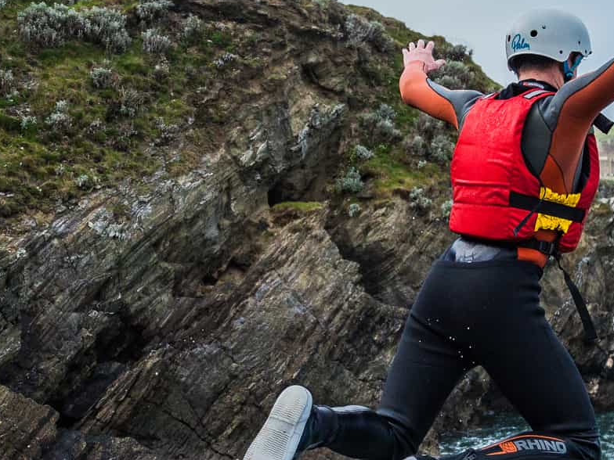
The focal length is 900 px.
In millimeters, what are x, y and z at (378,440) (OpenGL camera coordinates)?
(473, -1381, -5778)

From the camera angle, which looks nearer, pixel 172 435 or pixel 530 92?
pixel 530 92

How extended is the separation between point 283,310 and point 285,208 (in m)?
3.13

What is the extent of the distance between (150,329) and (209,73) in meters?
7.63

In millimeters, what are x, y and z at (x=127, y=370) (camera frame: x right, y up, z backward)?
(-3473, -2788, -17993)

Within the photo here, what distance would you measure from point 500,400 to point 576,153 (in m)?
22.2

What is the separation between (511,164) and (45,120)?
639 inches

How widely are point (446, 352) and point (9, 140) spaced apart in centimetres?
1547

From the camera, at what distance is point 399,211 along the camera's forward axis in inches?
942

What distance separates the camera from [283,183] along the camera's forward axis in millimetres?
23415

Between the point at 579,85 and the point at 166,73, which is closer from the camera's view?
the point at 579,85

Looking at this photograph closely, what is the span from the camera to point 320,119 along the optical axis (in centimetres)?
2391

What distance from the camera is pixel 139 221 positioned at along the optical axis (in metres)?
19.0

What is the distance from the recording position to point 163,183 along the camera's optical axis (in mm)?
19928

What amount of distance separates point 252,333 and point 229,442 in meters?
2.51

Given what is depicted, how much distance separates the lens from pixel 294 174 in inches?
928

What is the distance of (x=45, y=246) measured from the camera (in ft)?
57.0

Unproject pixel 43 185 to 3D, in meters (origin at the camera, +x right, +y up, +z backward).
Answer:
(-5.08, 0.83, -18.52)

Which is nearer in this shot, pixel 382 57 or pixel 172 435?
pixel 172 435

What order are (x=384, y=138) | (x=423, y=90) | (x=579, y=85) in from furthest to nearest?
1. (x=384, y=138)
2. (x=423, y=90)
3. (x=579, y=85)

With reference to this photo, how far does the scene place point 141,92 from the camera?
72.7 ft

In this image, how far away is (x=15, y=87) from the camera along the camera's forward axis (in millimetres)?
21201

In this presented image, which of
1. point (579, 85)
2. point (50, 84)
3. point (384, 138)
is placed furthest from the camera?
point (384, 138)
